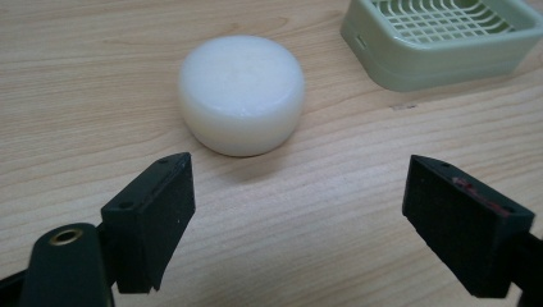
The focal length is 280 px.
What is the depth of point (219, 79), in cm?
13.4
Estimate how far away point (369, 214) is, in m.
0.140
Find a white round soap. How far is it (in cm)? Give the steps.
Position in the image: (242, 86)
Endpoints: (179, 95), (304, 95)
Size in pixels = 304 − 179 = 125 px
Actual size ≈ 6.1 cm
Depth = focal length × actual size ÷ size in pixels = 280 × 6.1 ÷ 125 = 13.7 cm
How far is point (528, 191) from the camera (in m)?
0.154
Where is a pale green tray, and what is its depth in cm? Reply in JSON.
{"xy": [424, 42], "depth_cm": 16.9}
